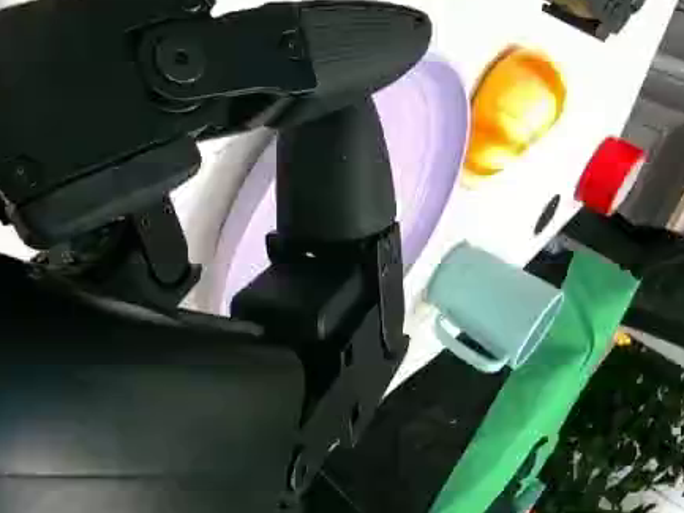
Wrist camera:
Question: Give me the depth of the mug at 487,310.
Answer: 53.0cm

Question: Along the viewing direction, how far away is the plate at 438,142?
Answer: 38.3cm

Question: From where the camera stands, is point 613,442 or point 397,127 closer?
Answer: point 397,127

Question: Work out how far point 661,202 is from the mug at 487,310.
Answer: 169.7cm

